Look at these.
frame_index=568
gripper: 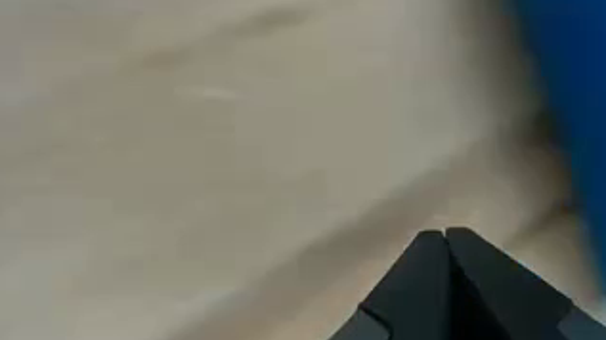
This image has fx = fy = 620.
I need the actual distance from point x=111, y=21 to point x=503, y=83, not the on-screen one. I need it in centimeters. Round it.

7

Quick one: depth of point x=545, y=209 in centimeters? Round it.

13

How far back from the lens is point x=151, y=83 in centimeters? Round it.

10

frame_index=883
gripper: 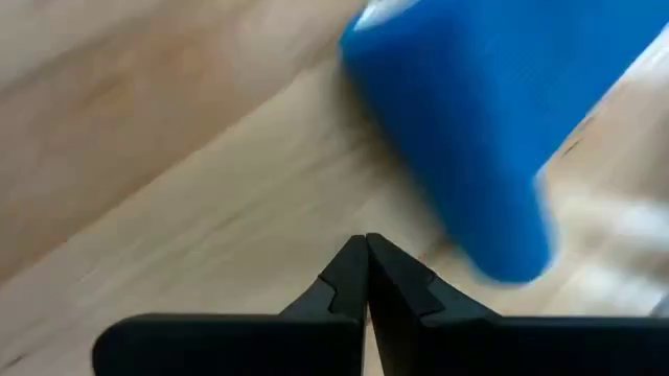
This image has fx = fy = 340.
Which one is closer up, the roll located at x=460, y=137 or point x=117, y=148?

point x=117, y=148

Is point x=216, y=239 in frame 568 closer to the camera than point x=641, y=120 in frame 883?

yes

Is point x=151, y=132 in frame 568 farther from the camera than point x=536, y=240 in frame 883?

no

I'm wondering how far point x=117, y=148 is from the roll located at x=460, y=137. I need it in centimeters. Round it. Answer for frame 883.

9

